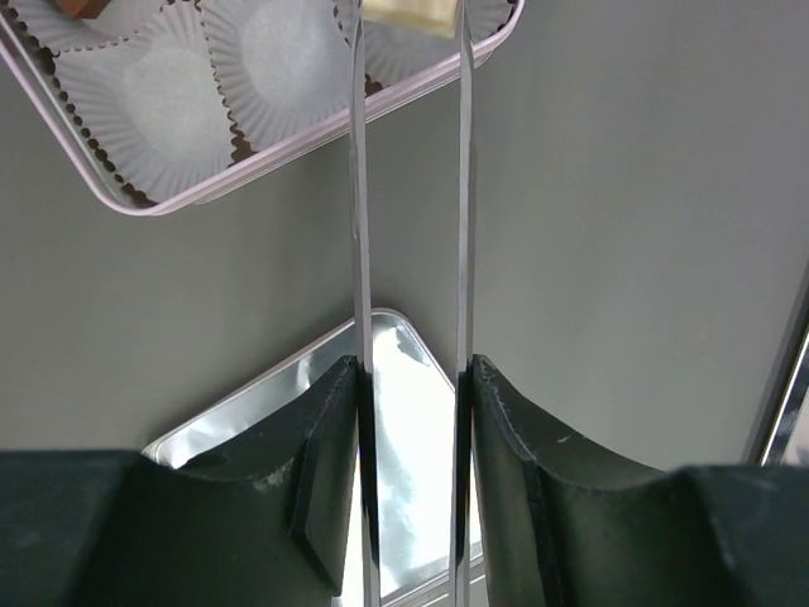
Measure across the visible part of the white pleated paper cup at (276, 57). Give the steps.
Real span ≈ 5.7 cm
Opposite edges: (219, 80), (340, 33)
Apparent span = √((340 − 219)² + (80 − 33)²) = 130 px
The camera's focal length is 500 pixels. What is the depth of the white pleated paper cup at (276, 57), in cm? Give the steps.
Depth = focal length × real span ÷ apparent span = 500 × 5.7 ÷ 130 = 21.9 cm
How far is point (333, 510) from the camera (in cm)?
10.0
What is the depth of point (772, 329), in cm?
27.1
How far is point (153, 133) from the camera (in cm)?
23.0
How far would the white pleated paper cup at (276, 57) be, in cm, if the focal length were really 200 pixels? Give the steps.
Depth = focal length × real span ÷ apparent span = 200 × 5.7 ÷ 130 = 8.8 cm
